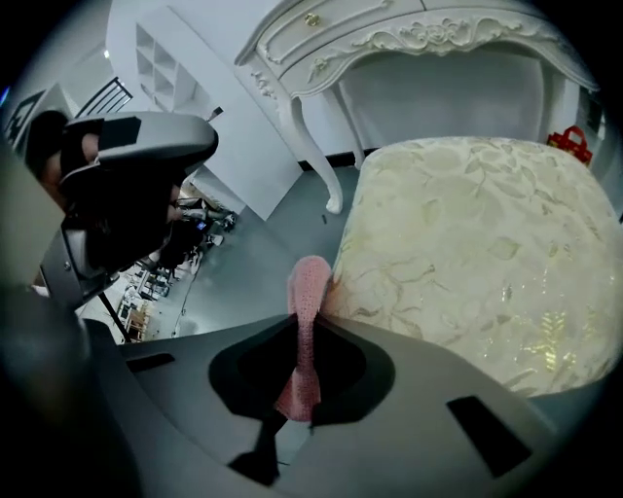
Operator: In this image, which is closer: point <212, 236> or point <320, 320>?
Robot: point <320, 320>
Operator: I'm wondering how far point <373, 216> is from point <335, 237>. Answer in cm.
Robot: 58
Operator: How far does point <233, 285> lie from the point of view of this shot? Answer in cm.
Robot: 91
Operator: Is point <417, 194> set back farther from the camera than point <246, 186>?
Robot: no
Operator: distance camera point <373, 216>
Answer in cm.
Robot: 11
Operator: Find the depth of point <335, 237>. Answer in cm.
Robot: 69
